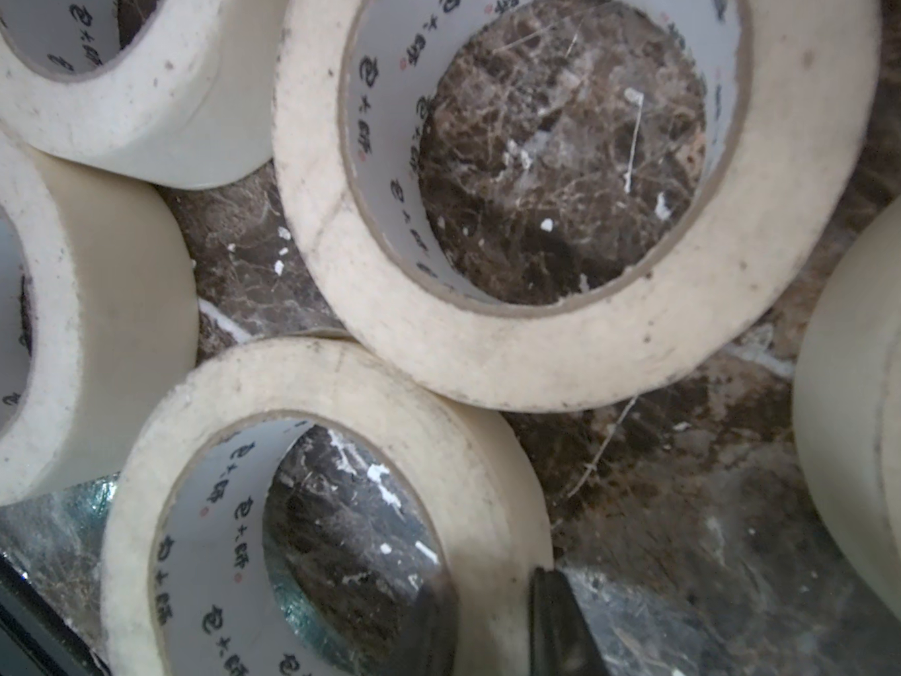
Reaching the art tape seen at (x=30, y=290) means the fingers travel 13.7 centimeters to the left, 4.3 centimeters up and 5.9 centimeters forward.
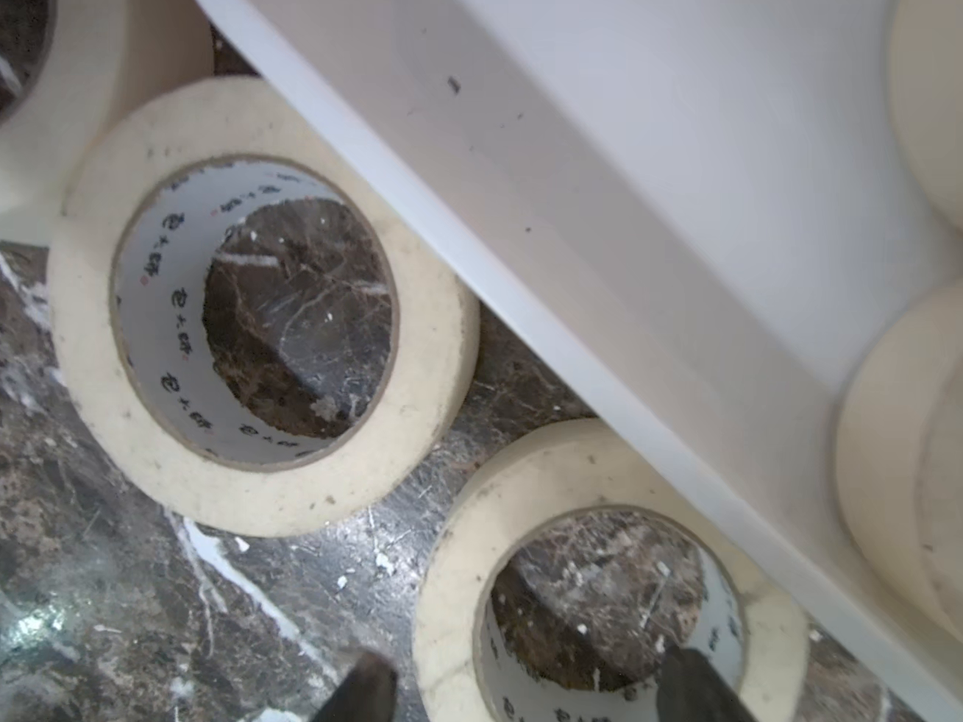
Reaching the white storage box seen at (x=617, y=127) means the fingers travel 2.7 centimeters to the right, 8.9 centimeters up and 11.7 centimeters forward.
